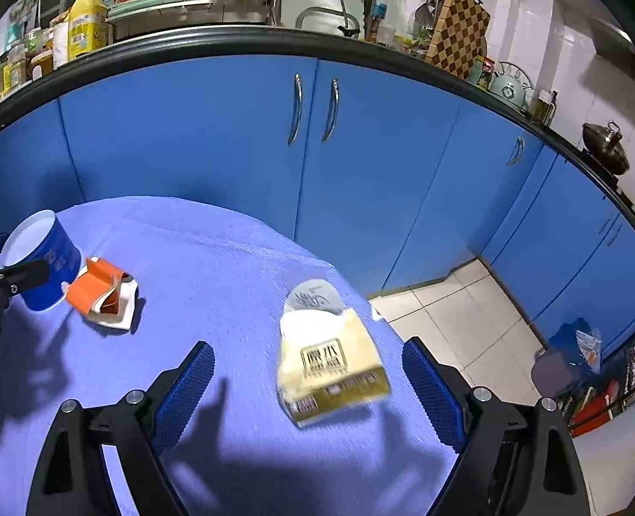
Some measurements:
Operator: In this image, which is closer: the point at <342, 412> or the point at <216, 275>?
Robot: the point at <342, 412>
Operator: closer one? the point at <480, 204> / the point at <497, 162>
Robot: the point at <497, 162>
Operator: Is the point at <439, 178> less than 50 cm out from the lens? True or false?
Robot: false
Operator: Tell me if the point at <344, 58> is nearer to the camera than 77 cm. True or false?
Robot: true
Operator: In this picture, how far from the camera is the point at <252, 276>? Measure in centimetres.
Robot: 19.6 cm
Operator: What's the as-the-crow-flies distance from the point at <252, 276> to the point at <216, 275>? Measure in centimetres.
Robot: 2.8 cm
